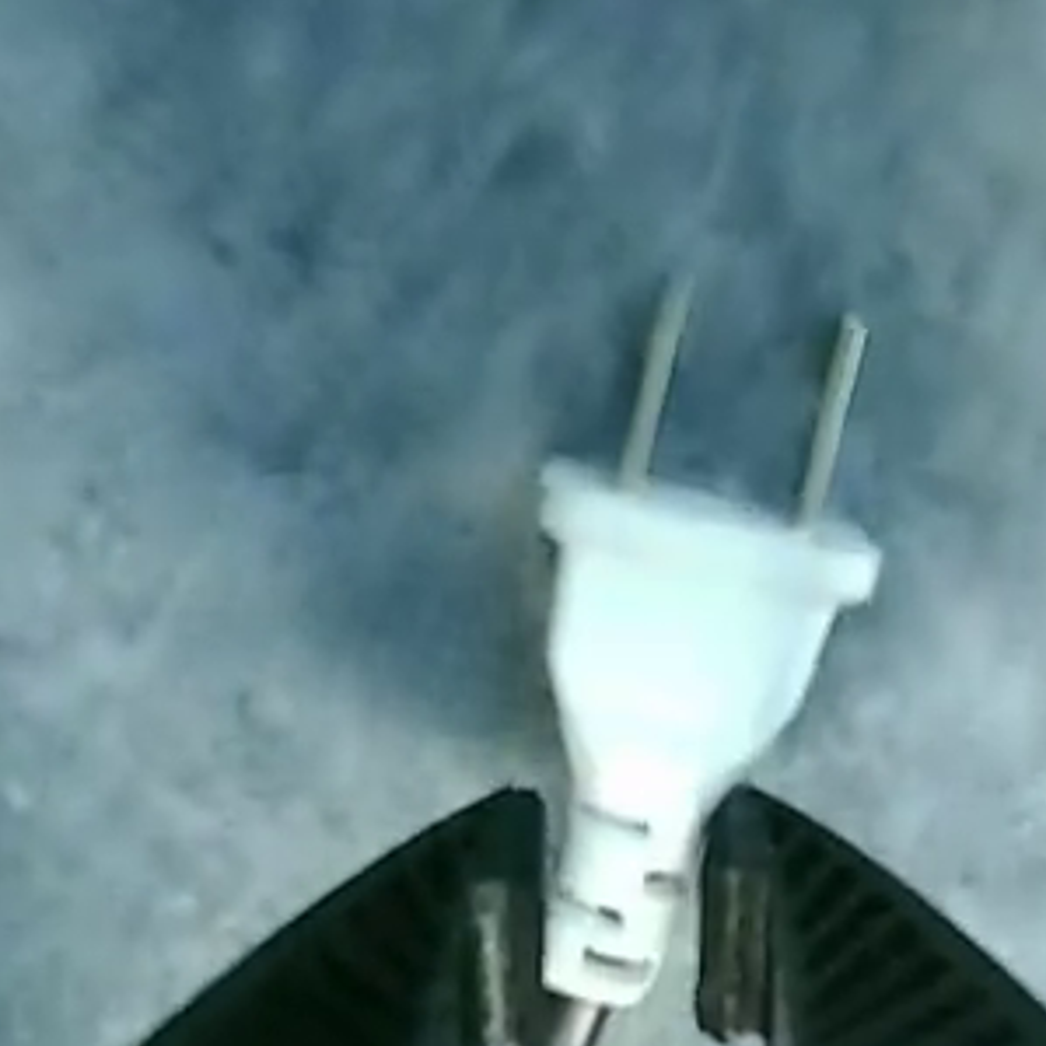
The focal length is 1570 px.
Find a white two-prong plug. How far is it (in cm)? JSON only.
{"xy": [697, 631], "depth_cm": 12.0}
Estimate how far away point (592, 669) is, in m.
0.121
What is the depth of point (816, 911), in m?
0.115
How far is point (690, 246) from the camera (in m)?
0.127
